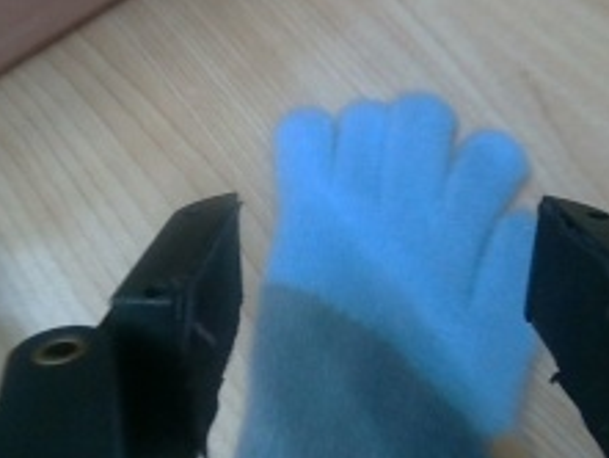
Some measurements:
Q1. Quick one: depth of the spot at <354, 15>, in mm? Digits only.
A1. 206

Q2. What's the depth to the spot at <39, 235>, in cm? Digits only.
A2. 18.6

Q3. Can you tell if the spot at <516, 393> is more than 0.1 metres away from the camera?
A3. Yes.

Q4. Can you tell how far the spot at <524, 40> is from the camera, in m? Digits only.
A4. 0.196

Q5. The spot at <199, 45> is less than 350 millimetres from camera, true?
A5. Yes.

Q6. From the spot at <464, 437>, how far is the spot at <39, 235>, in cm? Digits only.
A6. 13.5

